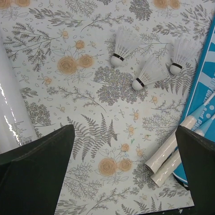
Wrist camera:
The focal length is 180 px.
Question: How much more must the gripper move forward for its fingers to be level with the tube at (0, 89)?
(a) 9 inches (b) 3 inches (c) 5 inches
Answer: c

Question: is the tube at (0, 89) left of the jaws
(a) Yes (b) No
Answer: a

